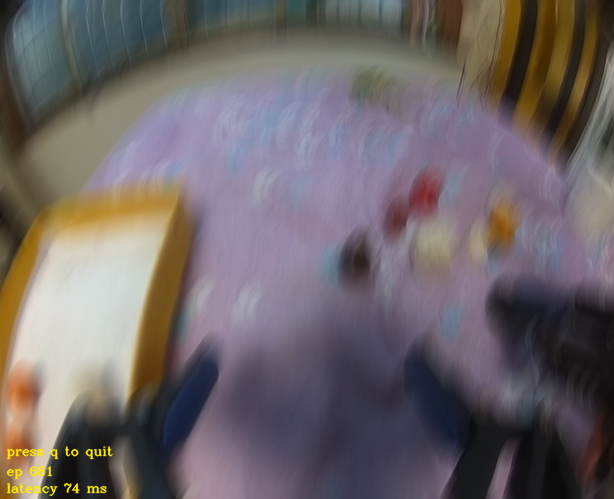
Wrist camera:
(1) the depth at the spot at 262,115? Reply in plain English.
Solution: The depth is 37.7 cm.
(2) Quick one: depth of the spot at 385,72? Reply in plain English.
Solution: It's roughly 100.7 cm from the lens.
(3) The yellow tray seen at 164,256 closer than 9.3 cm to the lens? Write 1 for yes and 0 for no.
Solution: 0
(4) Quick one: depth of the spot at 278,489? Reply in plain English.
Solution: Maybe 9.8 cm.
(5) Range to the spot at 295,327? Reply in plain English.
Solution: 16.3 cm.
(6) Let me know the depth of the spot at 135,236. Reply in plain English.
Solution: I'd estimate 21.6 cm.
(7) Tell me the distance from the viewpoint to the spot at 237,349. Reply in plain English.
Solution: Somewhere near 15.5 cm.
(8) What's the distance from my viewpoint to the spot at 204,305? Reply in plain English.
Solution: Estimated at 17.6 cm.
